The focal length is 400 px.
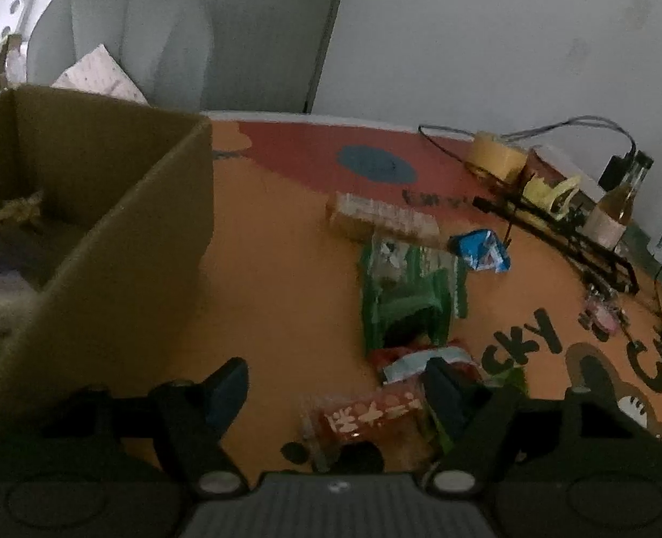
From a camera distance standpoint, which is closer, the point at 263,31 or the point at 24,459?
the point at 24,459

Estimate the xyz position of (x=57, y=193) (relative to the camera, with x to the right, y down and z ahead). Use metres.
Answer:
(-0.187, -0.051, 0.223)

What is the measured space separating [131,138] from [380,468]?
0.722 feet

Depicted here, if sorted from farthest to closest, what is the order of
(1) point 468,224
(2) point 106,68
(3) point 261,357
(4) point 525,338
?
(2) point 106,68 → (1) point 468,224 → (4) point 525,338 → (3) point 261,357

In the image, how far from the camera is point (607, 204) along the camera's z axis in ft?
1.340

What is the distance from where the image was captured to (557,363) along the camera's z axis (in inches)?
10.35

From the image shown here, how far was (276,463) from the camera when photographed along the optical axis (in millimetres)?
168

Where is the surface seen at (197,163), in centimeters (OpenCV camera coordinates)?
(-6.5, -5.2, 18.4)

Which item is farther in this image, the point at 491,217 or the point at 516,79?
the point at 516,79

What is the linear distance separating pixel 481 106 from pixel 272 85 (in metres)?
1.198

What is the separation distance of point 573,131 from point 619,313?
1.968ft

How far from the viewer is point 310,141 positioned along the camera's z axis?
44.8 cm

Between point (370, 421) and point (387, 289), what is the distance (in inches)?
3.63

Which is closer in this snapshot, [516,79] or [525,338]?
[525,338]

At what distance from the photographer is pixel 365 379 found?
0.218 metres

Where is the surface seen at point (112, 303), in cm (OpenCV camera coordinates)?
(-7.6, 1.2, 12.5)

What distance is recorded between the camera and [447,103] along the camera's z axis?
111.7cm

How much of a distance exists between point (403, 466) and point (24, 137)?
306 mm

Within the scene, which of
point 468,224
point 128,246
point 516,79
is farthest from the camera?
point 516,79

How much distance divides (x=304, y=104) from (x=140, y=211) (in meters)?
2.033

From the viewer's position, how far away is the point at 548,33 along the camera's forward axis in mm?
742

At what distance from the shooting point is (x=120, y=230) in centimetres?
12.4

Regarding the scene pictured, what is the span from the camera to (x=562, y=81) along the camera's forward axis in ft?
2.448
